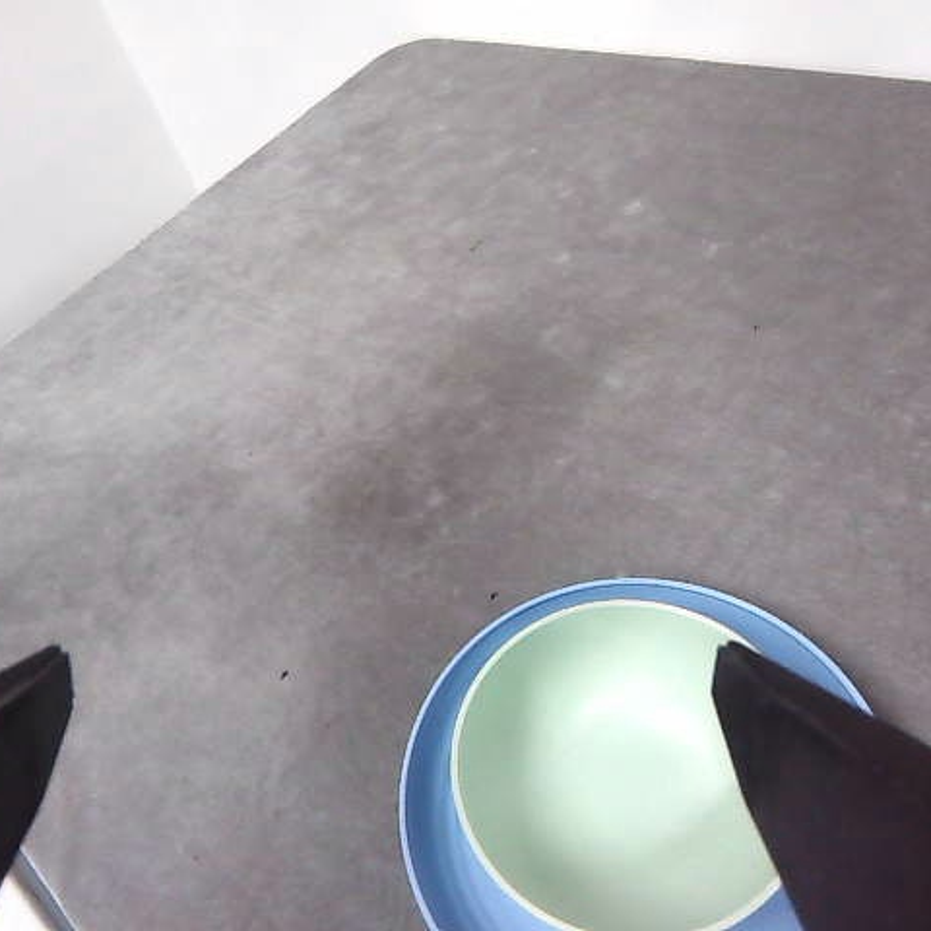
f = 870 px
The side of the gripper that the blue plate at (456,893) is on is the right.
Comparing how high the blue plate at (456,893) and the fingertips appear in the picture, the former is lower.
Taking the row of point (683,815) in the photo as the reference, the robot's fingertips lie above it.
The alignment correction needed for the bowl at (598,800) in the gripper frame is 0.090m to the right and 0.205m down.
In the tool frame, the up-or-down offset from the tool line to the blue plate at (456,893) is 0.230m down.
